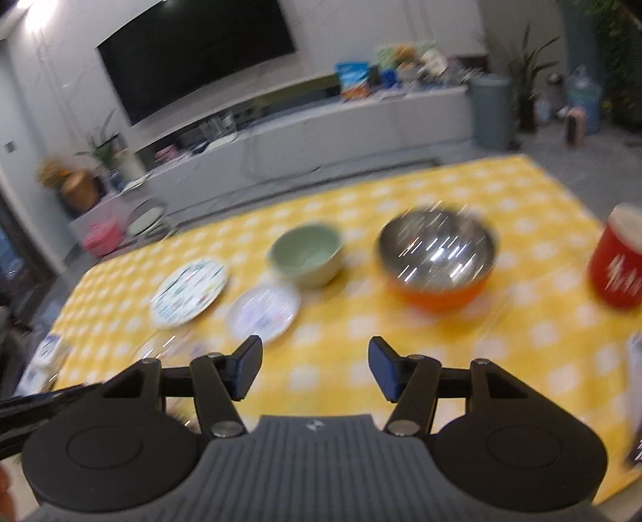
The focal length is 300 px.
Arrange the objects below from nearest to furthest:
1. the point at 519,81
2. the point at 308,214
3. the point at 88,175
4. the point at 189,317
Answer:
the point at 189,317 < the point at 308,214 < the point at 519,81 < the point at 88,175

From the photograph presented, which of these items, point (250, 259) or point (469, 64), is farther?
point (469, 64)

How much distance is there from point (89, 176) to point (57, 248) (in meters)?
0.767

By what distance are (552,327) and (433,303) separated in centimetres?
14.1

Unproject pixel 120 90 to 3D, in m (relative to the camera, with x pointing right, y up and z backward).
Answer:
(-1.303, 1.204, -1.418)

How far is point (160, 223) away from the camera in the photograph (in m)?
1.467

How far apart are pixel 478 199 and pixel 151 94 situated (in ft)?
6.499

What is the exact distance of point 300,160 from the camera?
5.442ft

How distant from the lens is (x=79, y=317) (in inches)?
20.85

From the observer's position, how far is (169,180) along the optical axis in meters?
1.733

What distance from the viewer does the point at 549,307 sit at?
254mm

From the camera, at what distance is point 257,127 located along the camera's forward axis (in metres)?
1.656

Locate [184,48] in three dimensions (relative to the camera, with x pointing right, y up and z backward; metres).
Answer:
(-0.785, 1.327, -1.294)

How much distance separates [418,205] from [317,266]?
0.730ft

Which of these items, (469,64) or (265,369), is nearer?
(265,369)

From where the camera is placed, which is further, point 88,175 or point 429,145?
point 88,175

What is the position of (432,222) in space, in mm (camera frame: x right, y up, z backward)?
(130, 55, -316)

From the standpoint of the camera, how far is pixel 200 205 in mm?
1832

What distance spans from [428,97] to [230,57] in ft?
3.747

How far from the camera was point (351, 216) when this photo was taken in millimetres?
480

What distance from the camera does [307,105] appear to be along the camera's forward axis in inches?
65.61

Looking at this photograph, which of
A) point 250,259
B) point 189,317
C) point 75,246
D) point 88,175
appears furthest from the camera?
point 75,246

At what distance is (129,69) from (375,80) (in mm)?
1582
